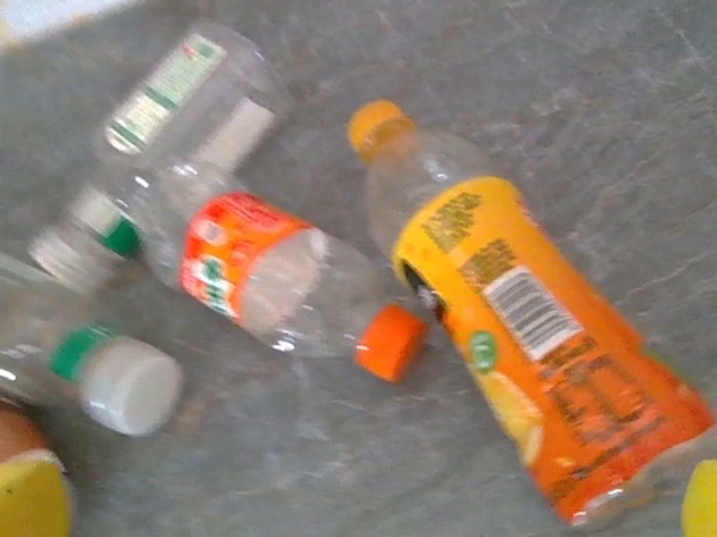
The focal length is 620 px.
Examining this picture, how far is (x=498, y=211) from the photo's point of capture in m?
0.240

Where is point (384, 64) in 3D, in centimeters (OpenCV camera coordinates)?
(1.6, -12.5, 37.5)

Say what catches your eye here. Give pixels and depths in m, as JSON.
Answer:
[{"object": "orange-labelled bottle", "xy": [538, 346], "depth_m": 0.209}]

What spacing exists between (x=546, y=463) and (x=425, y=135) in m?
0.145

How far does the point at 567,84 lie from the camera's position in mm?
328

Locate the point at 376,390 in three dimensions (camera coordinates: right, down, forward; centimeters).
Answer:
(0.9, 5.6, 28.5)

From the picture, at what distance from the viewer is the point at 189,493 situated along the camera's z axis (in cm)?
29.1

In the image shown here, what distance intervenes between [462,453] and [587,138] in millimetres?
168

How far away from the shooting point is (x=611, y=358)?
0.656 feet

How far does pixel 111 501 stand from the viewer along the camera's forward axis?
0.301m

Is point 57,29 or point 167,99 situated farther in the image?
point 57,29

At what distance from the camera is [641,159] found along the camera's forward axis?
0.295 meters

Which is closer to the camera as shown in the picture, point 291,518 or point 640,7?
point 291,518

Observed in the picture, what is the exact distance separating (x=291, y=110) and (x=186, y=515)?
0.225 m

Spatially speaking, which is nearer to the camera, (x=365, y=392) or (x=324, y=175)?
(x=365, y=392)

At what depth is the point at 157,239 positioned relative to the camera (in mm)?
307

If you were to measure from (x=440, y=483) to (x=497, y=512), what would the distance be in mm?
25

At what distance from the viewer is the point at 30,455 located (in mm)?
271
